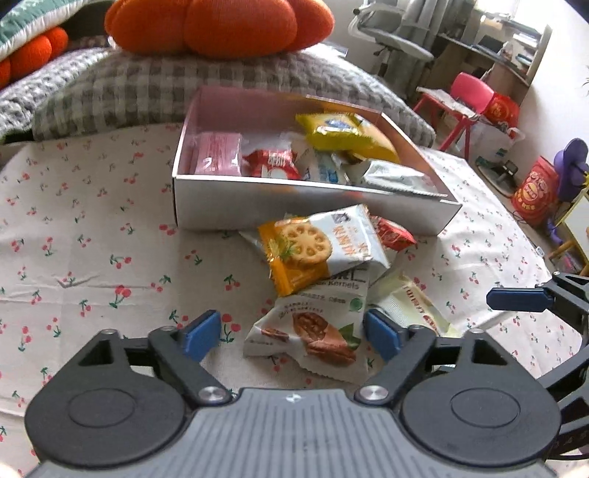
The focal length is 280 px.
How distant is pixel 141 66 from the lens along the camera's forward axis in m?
0.249

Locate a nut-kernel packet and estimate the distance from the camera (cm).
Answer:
[313,331], 14.7 cm

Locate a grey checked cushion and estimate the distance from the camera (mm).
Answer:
(165, 85), 261 mm

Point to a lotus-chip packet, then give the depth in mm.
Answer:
(316, 246), 154 mm

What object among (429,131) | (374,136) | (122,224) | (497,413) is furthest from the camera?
(429,131)

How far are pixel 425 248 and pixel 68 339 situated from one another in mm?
298

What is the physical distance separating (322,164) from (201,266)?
139 mm

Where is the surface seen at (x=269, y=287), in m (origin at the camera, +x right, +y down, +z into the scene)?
(-0.015, 0.025, 0.182)

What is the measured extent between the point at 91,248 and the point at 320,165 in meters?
0.205

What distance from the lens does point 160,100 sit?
0.265 meters

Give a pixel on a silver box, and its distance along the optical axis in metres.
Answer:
(294, 209), 0.191 metres

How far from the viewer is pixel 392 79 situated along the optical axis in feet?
5.426

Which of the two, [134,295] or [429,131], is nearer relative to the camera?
[134,295]

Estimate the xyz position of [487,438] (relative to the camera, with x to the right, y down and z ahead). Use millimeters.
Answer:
(41, 40, 36)

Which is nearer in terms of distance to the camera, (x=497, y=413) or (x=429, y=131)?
(x=497, y=413)

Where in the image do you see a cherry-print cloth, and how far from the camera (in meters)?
[92, 257], 0.162 meters

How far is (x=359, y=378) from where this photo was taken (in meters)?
0.147

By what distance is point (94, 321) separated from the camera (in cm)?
13.6

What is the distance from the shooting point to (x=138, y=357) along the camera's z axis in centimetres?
8.2

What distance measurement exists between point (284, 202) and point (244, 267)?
0.053 metres

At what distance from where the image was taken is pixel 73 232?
0.169 metres

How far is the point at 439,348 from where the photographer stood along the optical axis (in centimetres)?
8.2

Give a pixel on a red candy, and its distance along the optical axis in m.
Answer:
(392, 233), 0.177 m
